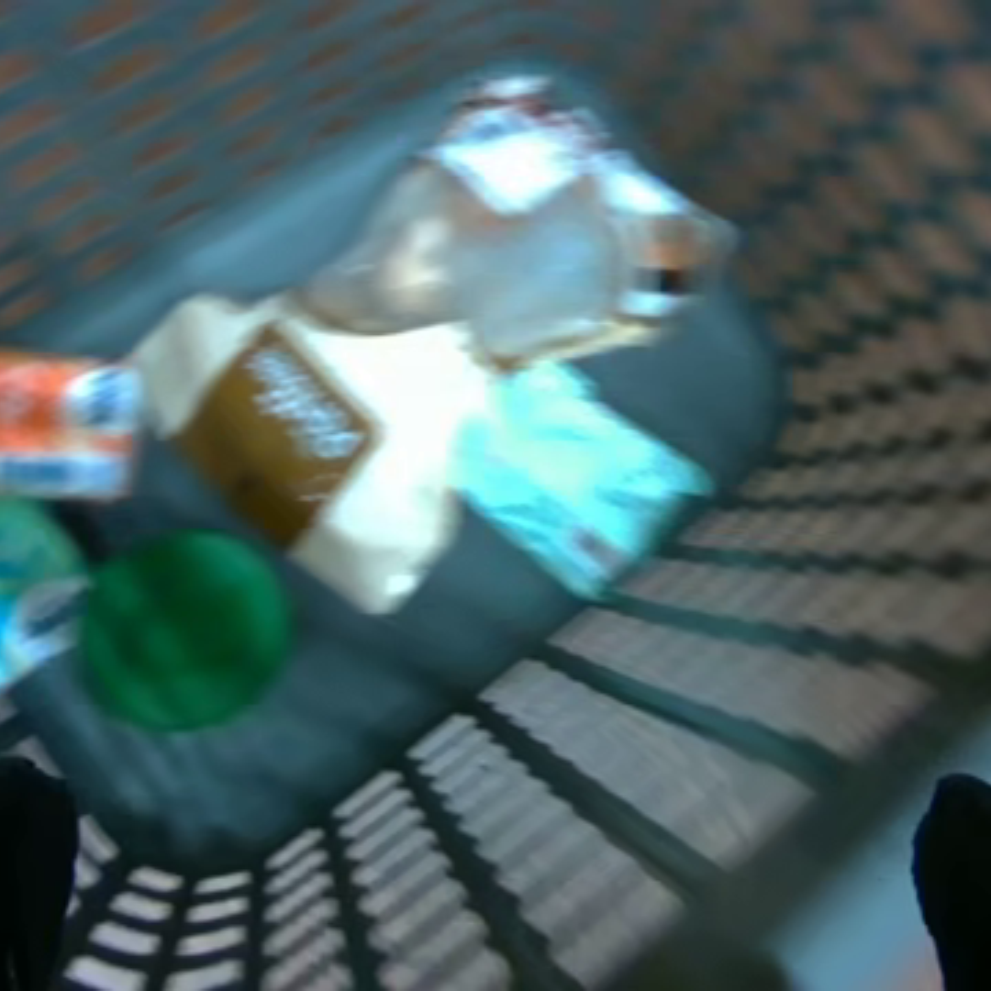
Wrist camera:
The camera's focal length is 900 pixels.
If the orange pack near 23,422 is going to bump into the teal pack near 573,480 by moving sideways, it has to move which way in the picture, right or left?
=> Right.
If the image were rotated 90 degrees counterclockwise, would the teal pack near 573,480 be above or below the orange pack near 23,422?
=> Above.
